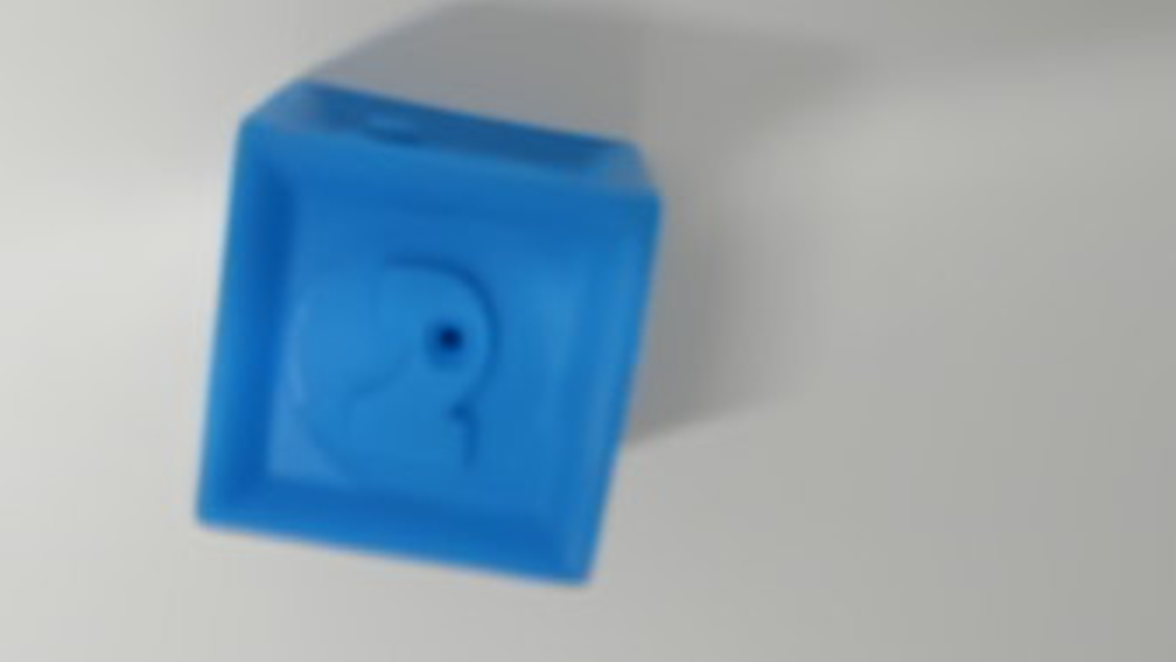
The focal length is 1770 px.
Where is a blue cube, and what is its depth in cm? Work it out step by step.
Position in the image: (432, 295)
Edges: (223, 297), (634, 365)
Apparent size = sqrt((634 - 223)^2 + (365 - 297)^2) = 417 px
Actual size: about 5.3 cm
Distance = focal length * actual size / apparent size = 1770 * 5.3 / 417 = 22.5 cm
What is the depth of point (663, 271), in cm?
27.6
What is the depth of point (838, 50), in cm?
26.6
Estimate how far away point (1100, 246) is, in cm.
27.5
